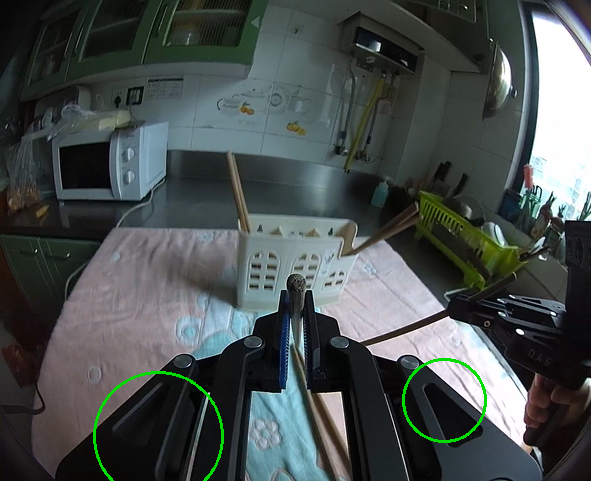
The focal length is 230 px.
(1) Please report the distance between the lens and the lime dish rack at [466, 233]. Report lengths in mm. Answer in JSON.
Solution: {"value_mm": 608}
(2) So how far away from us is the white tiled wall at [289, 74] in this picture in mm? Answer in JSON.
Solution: {"value_mm": 839}
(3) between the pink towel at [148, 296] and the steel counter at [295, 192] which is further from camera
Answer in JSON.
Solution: {"value": "steel counter"}
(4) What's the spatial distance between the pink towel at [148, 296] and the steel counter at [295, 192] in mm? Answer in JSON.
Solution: {"value_mm": 792}
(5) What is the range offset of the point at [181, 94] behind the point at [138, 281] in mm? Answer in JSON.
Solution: {"value_mm": 417}
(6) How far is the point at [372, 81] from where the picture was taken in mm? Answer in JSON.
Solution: {"value_mm": 923}
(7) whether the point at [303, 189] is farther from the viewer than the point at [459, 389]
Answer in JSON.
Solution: {"value": true}
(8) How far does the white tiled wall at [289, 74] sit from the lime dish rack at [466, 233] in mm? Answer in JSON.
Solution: {"value_mm": 971}
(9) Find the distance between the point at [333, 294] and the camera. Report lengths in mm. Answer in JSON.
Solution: {"value_mm": 398}
